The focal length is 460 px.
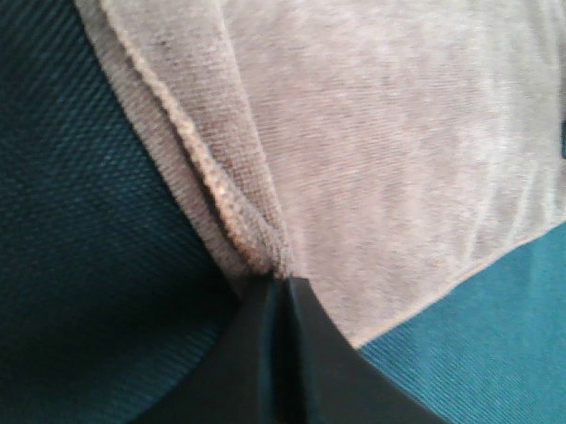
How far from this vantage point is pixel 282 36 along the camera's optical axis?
12.7 cm

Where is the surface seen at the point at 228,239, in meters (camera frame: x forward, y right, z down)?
(0.119, -0.014, 0.007)

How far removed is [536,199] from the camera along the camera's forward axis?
248 mm

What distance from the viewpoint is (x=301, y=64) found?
13.3 centimetres

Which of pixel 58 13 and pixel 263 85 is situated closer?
pixel 58 13

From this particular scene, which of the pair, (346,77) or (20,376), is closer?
(20,376)

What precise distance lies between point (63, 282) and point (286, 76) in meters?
0.078

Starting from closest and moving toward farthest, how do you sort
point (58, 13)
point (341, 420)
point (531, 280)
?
1. point (341, 420)
2. point (58, 13)
3. point (531, 280)

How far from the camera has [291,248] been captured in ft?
0.437

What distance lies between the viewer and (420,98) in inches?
6.80

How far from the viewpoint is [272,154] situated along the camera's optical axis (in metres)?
0.128

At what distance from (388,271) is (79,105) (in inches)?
4.56

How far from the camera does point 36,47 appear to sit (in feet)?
0.288

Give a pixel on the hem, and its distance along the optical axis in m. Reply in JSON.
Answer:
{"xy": [245, 239], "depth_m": 0.118}

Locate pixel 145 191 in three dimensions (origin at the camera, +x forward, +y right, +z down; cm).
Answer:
(10.5, -3.1, -0.5)

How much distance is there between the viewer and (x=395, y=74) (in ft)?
0.531

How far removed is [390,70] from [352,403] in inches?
4.86
